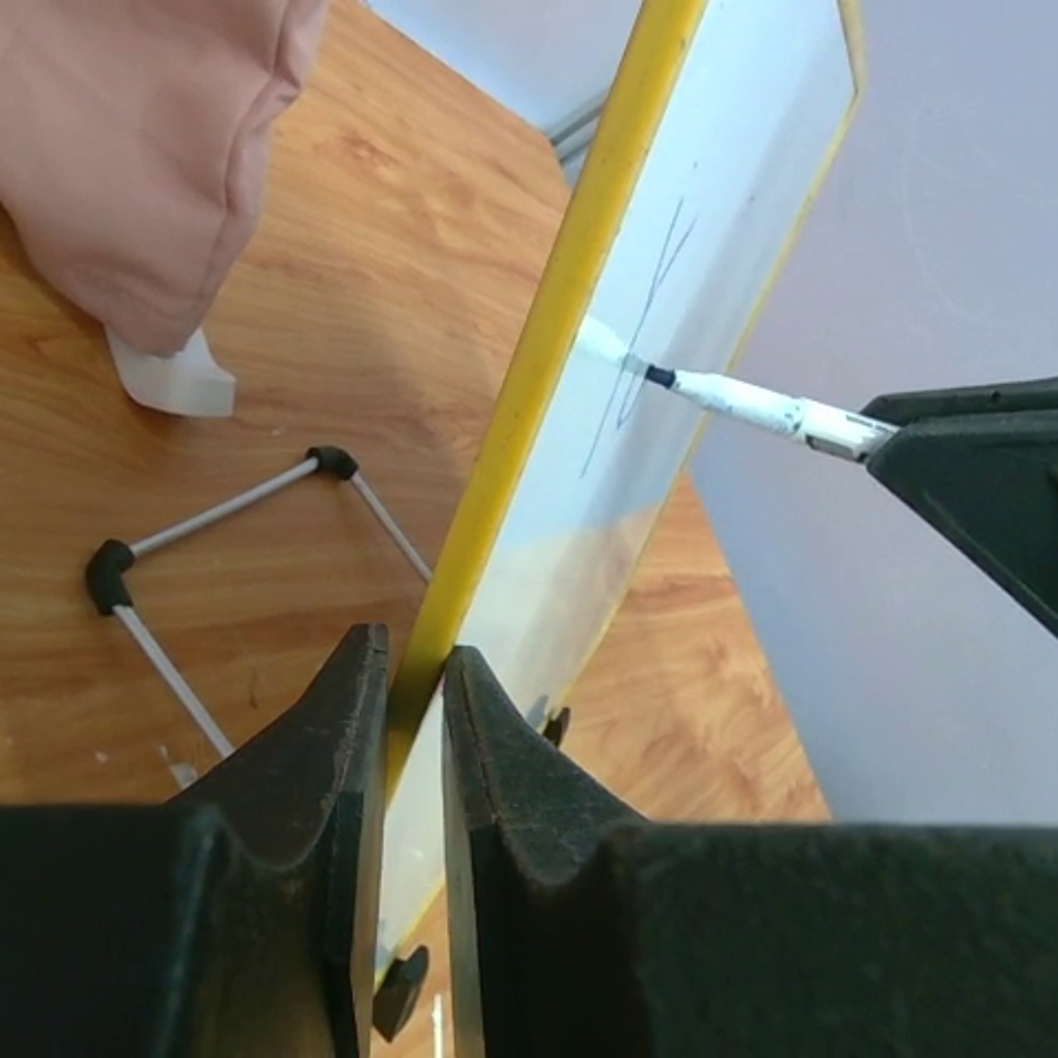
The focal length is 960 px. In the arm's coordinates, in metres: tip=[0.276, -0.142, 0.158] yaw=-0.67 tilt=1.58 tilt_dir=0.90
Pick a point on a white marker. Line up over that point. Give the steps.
White marker: at (834, 430)
Spot straight below the gripper: (415, 657)
Error right in the picture ≈ 0.066 m
Error up in the picture ≈ 0.065 m
Picture right, in the arm's axes = (cos(yaw), sin(yaw)) = (cos(-0.67), sin(-0.67)) = (0.784, -0.621)
Picture up, in the arm's axes = (-sin(yaw), cos(yaw)) = (0.621, 0.784)
Move = error right × picture right + error up × picture up = 0.066 × (0.784, -0.621) + 0.065 × (0.621, 0.784) = (0.092, 0.010) m
Goal = tip + move = (0.276, -0.142) + (0.092, 0.010) = (0.368, -0.132) m
Distance to move = √(0.092² + 0.010²) = 0.093 m
Lined up before the move (within 0.02 m)? 0.093 ≥ 0.02, so no
